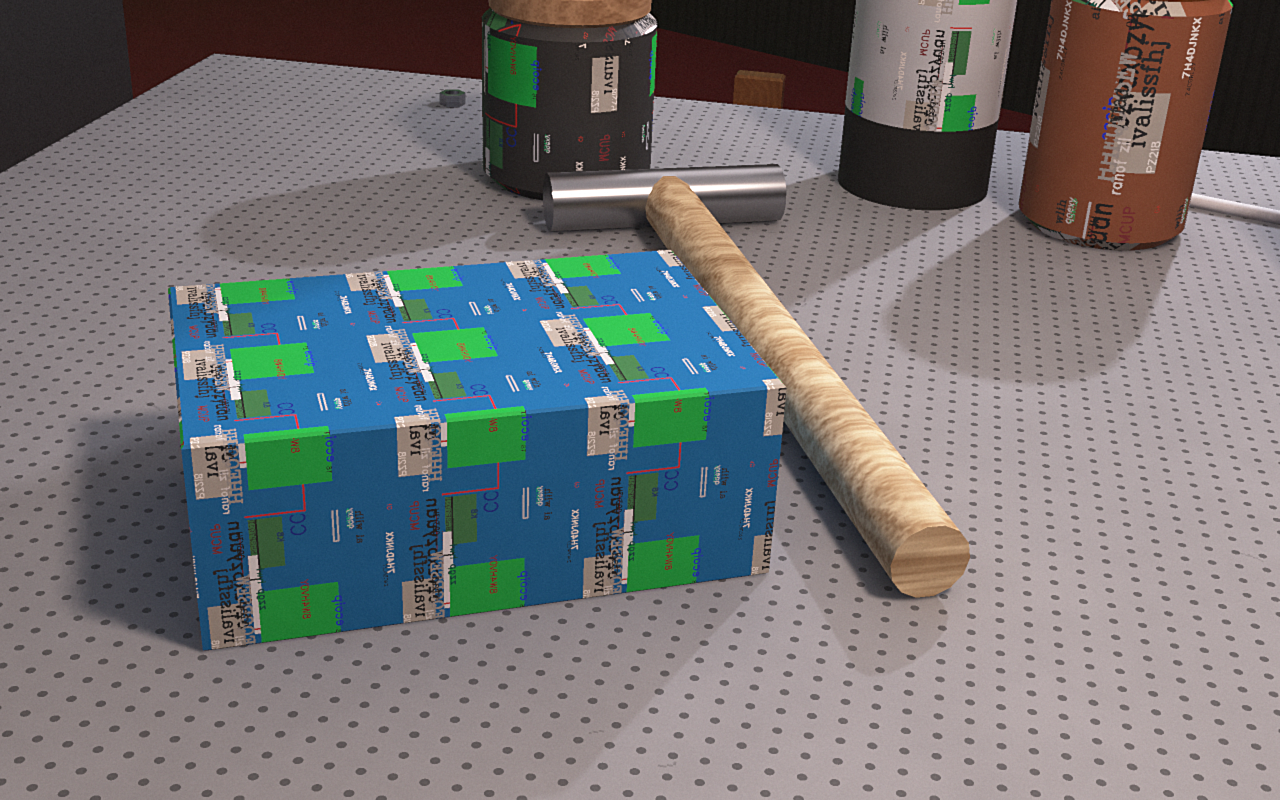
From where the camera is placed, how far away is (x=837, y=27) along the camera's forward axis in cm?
366.2

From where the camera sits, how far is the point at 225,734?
390 mm

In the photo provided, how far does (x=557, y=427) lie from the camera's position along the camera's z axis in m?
0.420

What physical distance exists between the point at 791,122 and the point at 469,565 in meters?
0.508

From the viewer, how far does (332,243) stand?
0.685 meters

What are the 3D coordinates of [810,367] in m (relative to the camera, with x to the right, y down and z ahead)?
(0.059, -0.011, 0.535)

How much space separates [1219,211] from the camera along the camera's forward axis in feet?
2.520

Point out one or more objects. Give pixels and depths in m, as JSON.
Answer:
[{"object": "nut", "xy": [452, 98], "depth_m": 0.873}]

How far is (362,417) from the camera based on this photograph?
40.8 cm

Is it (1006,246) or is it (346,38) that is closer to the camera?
(1006,246)

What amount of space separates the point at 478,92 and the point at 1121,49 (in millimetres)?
383

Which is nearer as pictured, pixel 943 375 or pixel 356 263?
pixel 943 375

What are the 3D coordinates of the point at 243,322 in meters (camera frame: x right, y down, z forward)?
(-0.117, -0.023, 0.457)

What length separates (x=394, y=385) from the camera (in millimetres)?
425

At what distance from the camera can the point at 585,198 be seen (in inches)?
27.39

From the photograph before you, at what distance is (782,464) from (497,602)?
128 millimetres

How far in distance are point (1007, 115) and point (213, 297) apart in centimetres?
315.2

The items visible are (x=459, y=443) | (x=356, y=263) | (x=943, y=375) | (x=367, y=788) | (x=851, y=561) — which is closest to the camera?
(x=367, y=788)
